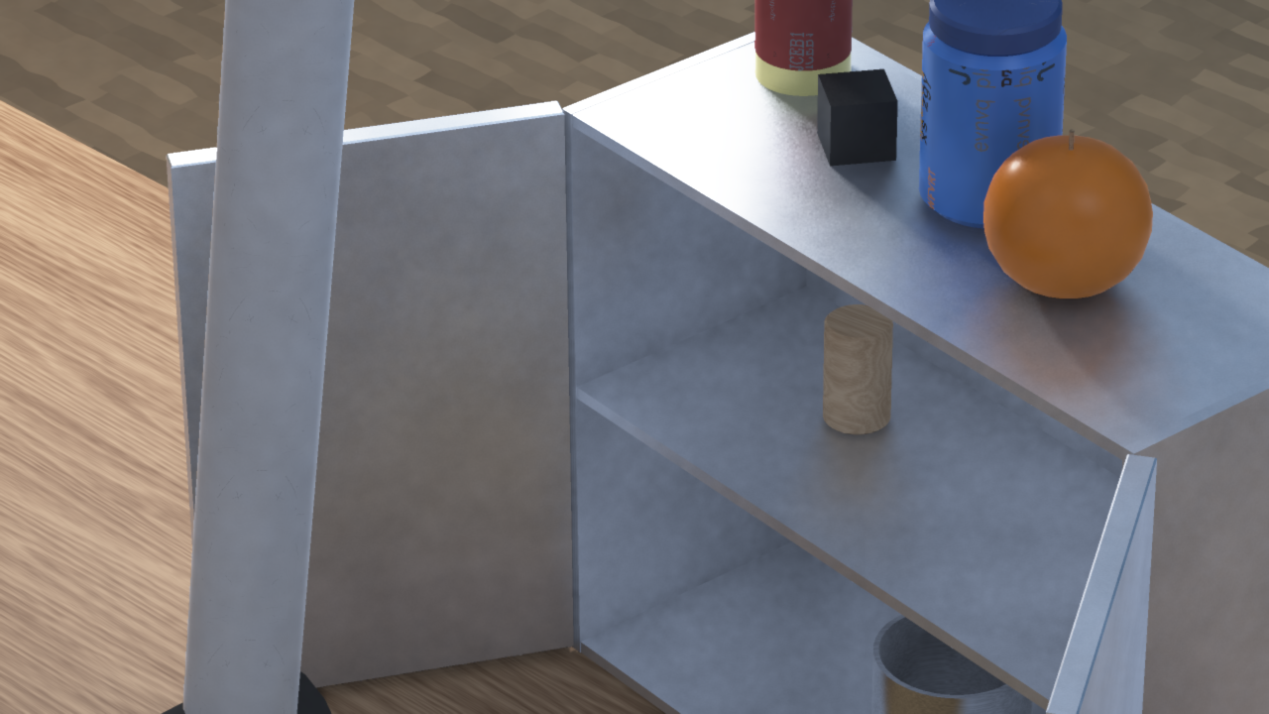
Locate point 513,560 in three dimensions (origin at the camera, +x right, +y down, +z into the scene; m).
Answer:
(-0.067, 0.112, 2.692)

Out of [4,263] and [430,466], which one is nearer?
[430,466]

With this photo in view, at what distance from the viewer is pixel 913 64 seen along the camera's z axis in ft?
16.33

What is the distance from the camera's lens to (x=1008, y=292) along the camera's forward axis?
2.40 m

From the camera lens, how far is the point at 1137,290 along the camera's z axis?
239.7cm

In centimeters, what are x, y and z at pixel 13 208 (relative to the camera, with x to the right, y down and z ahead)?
(-40.1, -9.6, 315.9)

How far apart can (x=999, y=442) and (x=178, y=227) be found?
44.8 cm

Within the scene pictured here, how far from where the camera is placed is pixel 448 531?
2.67 m

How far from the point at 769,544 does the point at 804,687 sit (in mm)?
133

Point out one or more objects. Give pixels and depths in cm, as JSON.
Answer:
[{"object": "jar", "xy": [985, 95], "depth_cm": 240.1}]

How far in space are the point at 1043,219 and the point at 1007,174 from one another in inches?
1.35

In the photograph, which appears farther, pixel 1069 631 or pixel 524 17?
pixel 524 17

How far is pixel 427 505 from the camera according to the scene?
2658 millimetres

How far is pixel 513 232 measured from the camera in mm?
2582

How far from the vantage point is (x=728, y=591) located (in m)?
2.77

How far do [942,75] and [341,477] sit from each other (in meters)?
0.43

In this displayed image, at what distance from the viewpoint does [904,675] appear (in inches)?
103.43

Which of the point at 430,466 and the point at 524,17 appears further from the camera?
the point at 524,17
